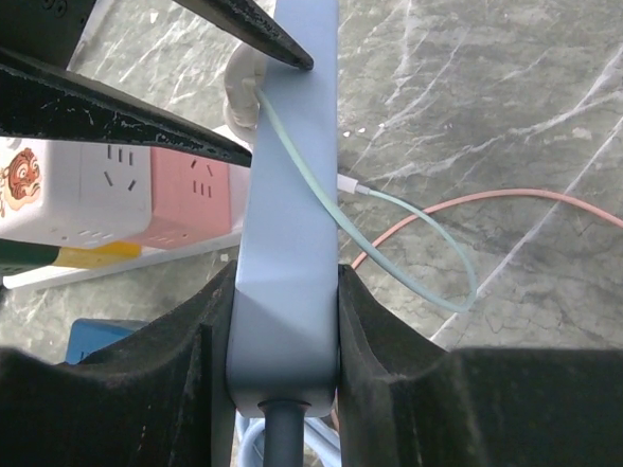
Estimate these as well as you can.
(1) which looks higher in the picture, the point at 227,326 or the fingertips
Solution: the fingertips
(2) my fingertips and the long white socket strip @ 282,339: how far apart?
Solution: about 1.5in
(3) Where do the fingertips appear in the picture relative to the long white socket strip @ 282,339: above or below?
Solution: above
